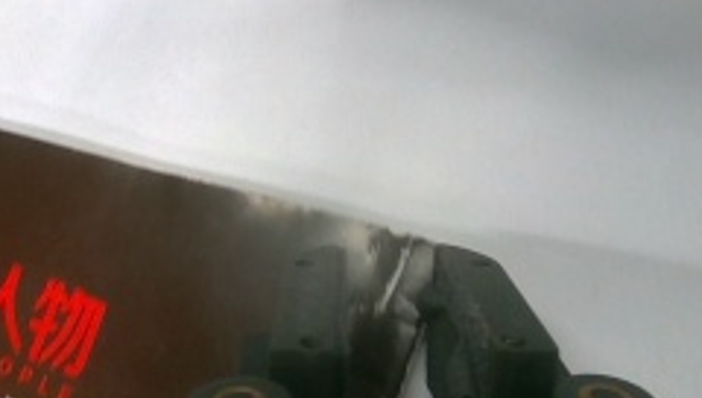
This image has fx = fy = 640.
Need the closer of the point at 446,387 and the point at 86,299 to the camera. Use a full sentence.
Answer: Comparing the point at 446,387 and the point at 86,299, the smaller distance from the camera belongs to the point at 446,387.
what depth is the point at 209,174 at
A rough figure will do. Use a full sentence.
Answer: The point at 209,174 appears at a camera distance of 14 centimeters.
For this image, determine the depth of the point at 241,197. A rough figure will do. Use a full sentence.
Answer: The range from the camera to the point at 241,197 is 14 centimeters.
